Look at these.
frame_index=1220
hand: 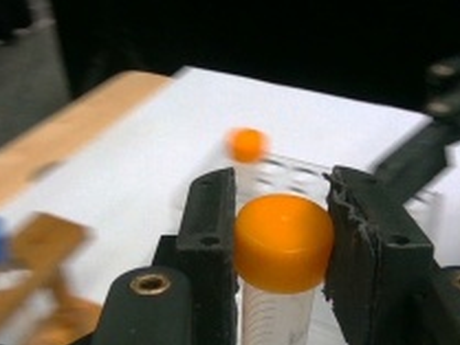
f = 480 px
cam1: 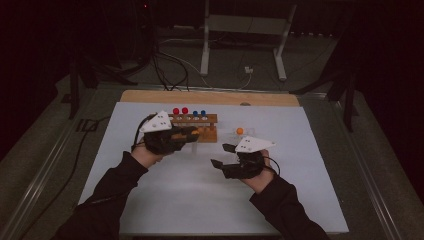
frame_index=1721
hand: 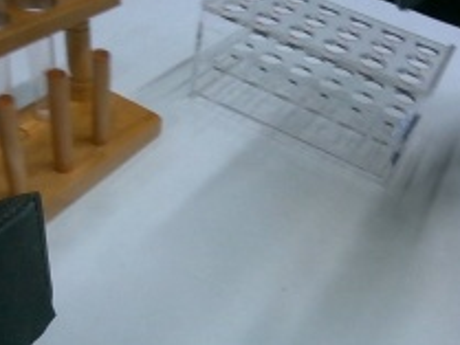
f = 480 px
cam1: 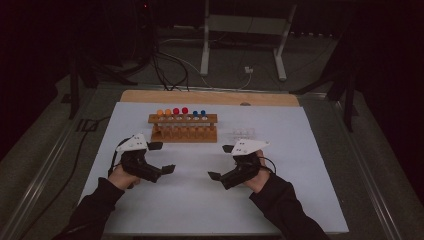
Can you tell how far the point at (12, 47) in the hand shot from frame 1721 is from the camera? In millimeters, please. 219
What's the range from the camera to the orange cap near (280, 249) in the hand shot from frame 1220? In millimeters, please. 88
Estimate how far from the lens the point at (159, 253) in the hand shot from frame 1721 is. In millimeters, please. 243
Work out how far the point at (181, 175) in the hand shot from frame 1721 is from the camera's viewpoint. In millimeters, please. 291
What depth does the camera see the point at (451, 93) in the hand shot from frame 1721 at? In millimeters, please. 428
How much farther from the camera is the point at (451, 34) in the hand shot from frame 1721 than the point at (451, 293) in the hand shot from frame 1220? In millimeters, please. 467
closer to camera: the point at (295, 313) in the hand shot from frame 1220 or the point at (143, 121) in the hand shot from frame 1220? point at (295, 313) in the hand shot from frame 1220
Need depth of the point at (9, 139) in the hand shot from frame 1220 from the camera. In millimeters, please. 1648
